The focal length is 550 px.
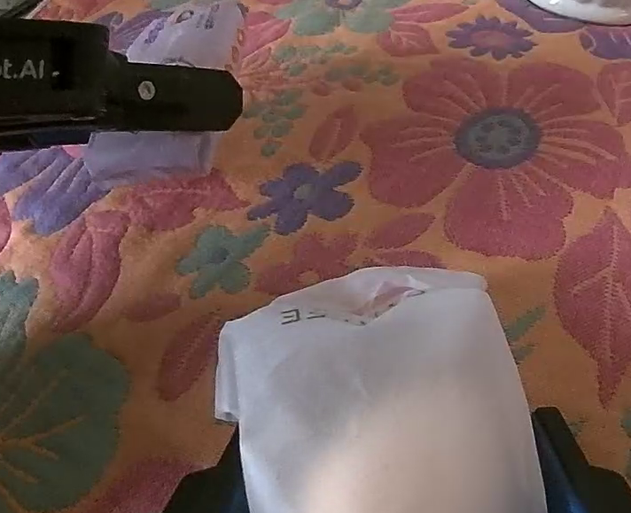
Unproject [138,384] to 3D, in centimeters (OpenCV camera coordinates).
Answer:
(-4.8, 3.4, 13.8)

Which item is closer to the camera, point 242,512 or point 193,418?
point 242,512

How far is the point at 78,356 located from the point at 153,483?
4.8 centimetres

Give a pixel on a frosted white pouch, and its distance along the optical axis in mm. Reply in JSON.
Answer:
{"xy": [391, 451], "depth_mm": 86}

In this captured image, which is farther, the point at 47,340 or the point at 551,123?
the point at 551,123

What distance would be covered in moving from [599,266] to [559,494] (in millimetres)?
77

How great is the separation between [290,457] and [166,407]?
5.7cm

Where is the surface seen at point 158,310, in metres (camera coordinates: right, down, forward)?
(-0.046, 0.015, 0.153)

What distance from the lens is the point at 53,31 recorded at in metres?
0.075

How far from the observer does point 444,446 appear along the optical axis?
0.086 m

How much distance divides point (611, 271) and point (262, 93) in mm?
147

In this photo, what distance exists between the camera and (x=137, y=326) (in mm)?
151

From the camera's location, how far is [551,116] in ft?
0.597

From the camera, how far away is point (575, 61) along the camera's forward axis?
0.205 m

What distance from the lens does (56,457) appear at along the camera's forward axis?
0.127 meters

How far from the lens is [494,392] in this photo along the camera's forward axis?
9.1 cm

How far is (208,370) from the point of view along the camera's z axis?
13.8cm

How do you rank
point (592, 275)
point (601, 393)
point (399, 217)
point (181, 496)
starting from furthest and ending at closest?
point (399, 217) > point (592, 275) > point (601, 393) > point (181, 496)
